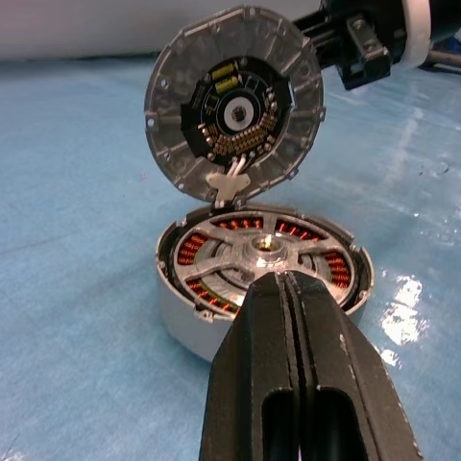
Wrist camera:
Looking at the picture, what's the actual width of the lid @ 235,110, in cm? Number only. 8.4
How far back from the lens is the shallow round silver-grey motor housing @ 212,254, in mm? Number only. 166
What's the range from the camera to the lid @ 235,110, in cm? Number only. 17.3
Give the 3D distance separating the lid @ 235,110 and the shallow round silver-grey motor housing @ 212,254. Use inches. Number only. 2.6
